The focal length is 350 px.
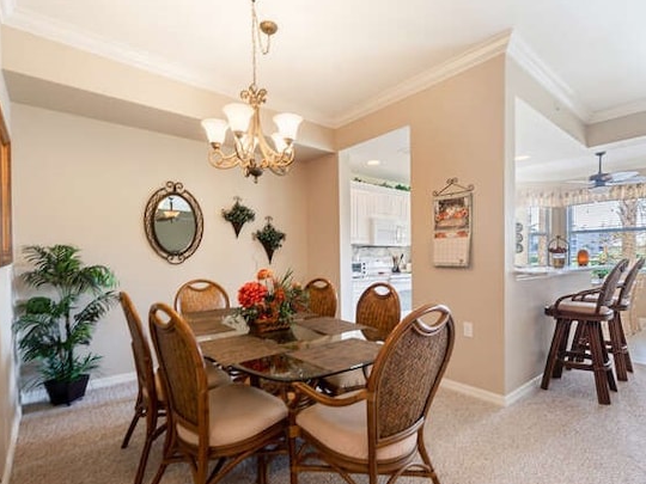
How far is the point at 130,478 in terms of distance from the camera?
73.3 inches

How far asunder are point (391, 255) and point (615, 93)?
3594 millimetres

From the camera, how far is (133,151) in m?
3.30

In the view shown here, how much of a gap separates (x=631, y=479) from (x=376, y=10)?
3128 mm

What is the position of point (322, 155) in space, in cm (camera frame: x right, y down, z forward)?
(-2, -109, 447)

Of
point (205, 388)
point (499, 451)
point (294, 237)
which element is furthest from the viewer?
point (294, 237)

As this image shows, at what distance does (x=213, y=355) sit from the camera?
5.58 ft

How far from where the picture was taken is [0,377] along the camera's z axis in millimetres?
1782

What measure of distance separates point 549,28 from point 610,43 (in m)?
0.63

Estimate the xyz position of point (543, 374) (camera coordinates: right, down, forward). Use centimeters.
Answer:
(191, 116, 322)

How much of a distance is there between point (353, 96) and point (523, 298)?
2.47 meters

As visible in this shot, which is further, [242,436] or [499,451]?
[499,451]

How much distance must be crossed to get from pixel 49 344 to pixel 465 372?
11.0 ft

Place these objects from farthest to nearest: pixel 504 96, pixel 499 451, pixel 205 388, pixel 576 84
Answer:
pixel 576 84, pixel 504 96, pixel 499 451, pixel 205 388

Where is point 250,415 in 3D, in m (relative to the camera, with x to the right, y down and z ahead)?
(-0.34, 0.81, 1.63)

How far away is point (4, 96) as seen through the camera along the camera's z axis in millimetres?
2327

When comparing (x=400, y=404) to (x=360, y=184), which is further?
(x=360, y=184)

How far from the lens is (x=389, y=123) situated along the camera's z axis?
3.70 m

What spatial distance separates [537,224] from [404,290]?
10.8ft

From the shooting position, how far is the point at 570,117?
4017mm

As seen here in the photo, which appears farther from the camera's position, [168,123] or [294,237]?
[294,237]

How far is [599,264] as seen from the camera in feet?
21.0

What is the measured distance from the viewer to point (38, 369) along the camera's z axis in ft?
9.09
